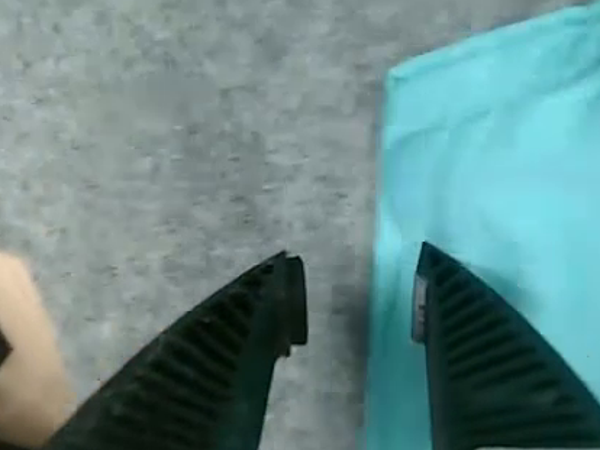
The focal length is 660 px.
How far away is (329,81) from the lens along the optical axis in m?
0.111

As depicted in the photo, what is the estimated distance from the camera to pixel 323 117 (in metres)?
0.115

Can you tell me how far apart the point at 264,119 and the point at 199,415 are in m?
0.051

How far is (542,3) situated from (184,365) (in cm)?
7.7

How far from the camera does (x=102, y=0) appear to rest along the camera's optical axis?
11.0 centimetres

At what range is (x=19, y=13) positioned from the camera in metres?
0.114

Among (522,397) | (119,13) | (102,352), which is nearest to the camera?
(522,397)

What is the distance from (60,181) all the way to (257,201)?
3.9 cm

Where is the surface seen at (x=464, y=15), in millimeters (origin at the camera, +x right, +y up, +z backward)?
(26, 33, -100)

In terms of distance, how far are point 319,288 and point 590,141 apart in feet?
0.195

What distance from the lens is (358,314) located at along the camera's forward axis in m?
0.137

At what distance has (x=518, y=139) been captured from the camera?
0.353 ft

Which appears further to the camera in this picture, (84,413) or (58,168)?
(58,168)

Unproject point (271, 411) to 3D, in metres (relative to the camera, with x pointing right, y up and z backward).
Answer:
(-0.006, -0.043, -0.155)

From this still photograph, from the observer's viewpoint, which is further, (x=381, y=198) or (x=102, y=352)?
(x=102, y=352)

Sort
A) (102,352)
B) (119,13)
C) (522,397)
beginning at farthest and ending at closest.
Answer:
1. (102,352)
2. (119,13)
3. (522,397)

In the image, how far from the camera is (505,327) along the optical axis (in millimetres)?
102

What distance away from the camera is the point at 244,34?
109 millimetres

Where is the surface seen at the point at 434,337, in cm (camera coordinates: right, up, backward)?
(2.1, -1.8, -10.4)

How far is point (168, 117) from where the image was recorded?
4.73 inches

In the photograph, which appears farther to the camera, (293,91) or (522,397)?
(293,91)

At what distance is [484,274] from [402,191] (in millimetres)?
21
